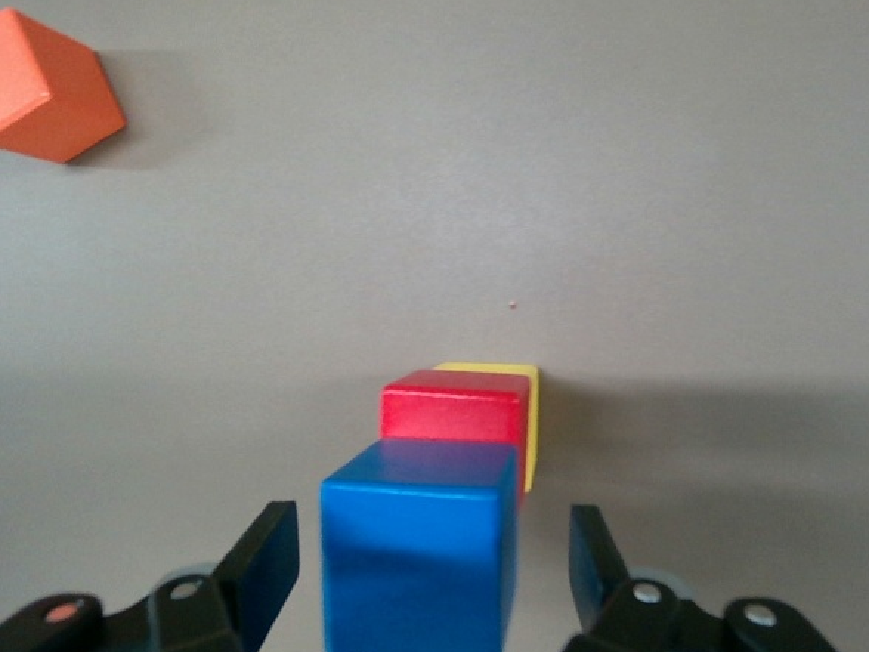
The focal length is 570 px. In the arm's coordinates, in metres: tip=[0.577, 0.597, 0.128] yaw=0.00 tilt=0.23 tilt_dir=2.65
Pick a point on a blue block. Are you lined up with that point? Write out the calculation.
Blue block: at (421, 564)
Where the gripper would land: (439, 528)
Gap right in the image ≈ 0.001 m
Gap up in the image ≈ -0.001 m
Image right, in the arm's axes = (cos(yaw), sin(yaw)) = (cos(0.00), sin(0.00)) = (1.000, 0.000)
Image up, in the arm's axes = (-sin(yaw), cos(yaw)) = (0.000, 1.000)
Move = gap right * image right + gap up * image up = 0.001 * (1.000, 0.000) + (-0.001) * (0.000, 1.000) = (0.001, -0.001) m
Goal = tip + move = (0.577, 0.597) + (0.001, -0.001) = (0.578, 0.596) m
Distance to move = sqrt(0.001^2 + (-0.001)^2) = 0.001 m
Lined up (within 0.02 m)? 0.001 < 0.02, so yes
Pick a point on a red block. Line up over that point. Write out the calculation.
Red block: at (455, 407)
Where the gripper would land: (439, 528)
Gap right in the image ≈ -0.001 m
Gap up in the image ≈ 0.030 m
Image right, in the arm's axes = (cos(yaw), sin(yaw)) = (cos(0.00), sin(0.00)) = (1.000, 0.000)
Image up, in the arm's axes = (-sin(yaw), cos(yaw)) = (0.000, 1.000)
Move = gap right * image right + gap up * image up = -0.001 * (1.000, 0.000) + 0.030 * (0.000, 1.000) = (-0.001, 0.030) m
Goal = tip + move = (0.577, 0.597) + (-0.001, 0.030) = (0.576, 0.627) m
Distance to move = sqrt((-0.001)^2 + 0.030^2) = 0.030 m
Already lined up (within 0.02 m)? 0.030 >= 0.02, so no
